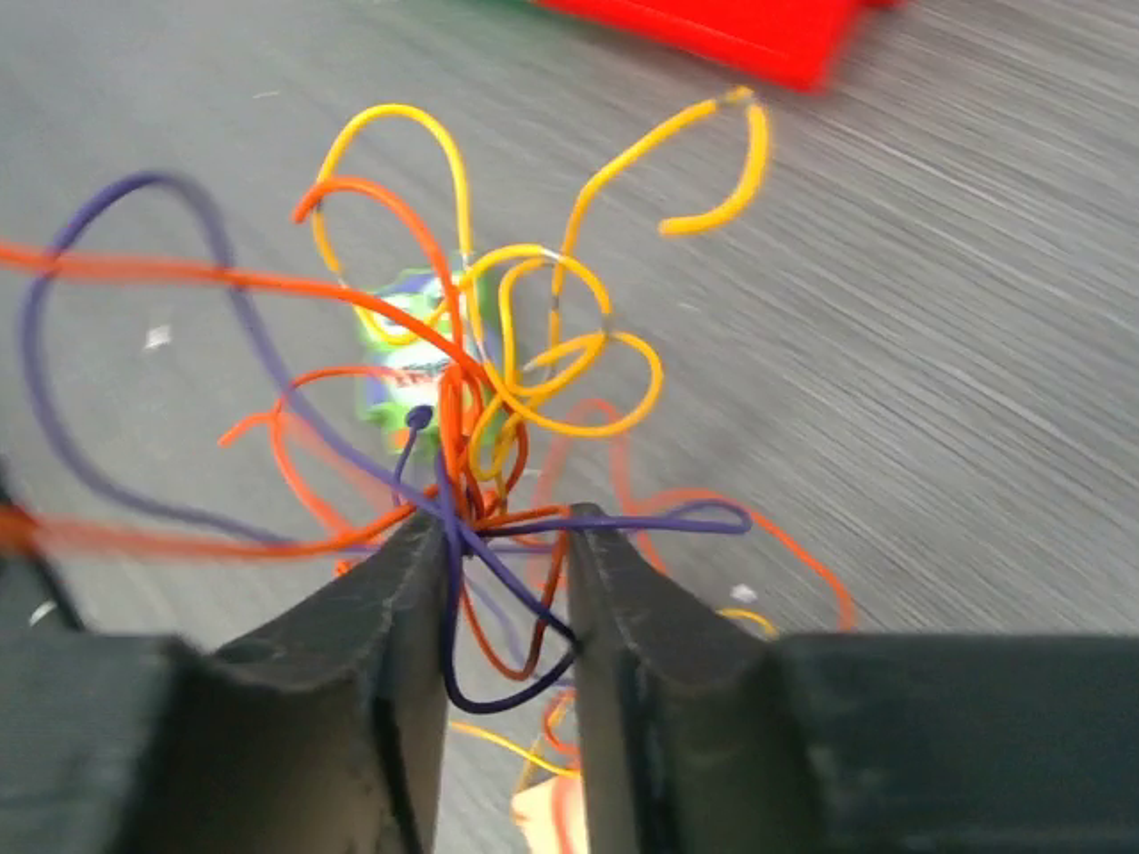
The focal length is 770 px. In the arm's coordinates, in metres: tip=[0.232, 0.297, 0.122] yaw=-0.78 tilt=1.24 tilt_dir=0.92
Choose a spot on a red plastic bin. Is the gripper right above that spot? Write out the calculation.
Red plastic bin: pixel (760, 52)
Spot straight below the gripper: (640, 587)
Error right in the image: about 0.056 m
Error up in the image: about 0.161 m
Image right, in the arm's axes = (cos(yaw), sin(yaw)) = (cos(-0.78), sin(-0.78)) = (0.711, -0.703)
Image up, in the arm's axes = (-sin(yaw), cos(yaw)) = (0.703, 0.711)
Move = error right * image right + error up * image up = 0.056 * (0.711, -0.703) + 0.161 * (0.703, 0.711) = (0.153, 0.075) m
Goal = tip + move = (0.232, 0.297) + (0.153, 0.075) = (0.385, 0.372) m
Length of the move = sqrt(0.153^2 + 0.075^2) = 0.170 m
Lined up (within 0.02 m)? 0.170 >= 0.02, so no
